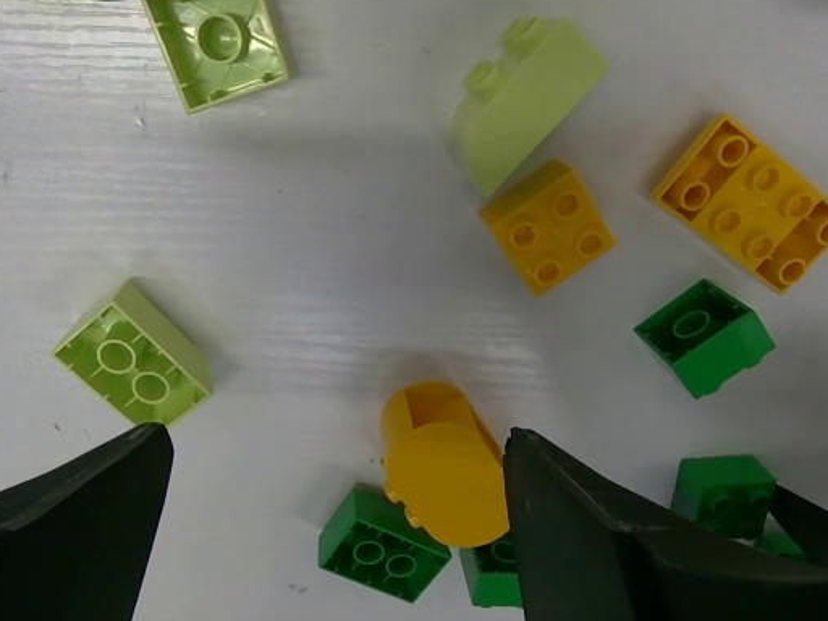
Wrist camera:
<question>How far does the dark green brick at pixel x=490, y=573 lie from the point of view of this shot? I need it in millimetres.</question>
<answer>The camera is 261 millimetres from the dark green brick at pixel x=490, y=573.</answer>
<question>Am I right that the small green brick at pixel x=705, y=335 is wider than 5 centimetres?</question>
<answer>No</answer>
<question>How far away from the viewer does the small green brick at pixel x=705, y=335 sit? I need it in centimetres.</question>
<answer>Looks like 22.1 centimetres.</answer>
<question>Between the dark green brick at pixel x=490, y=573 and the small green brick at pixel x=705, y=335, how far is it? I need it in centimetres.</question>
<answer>About 12.3 centimetres apart.</answer>
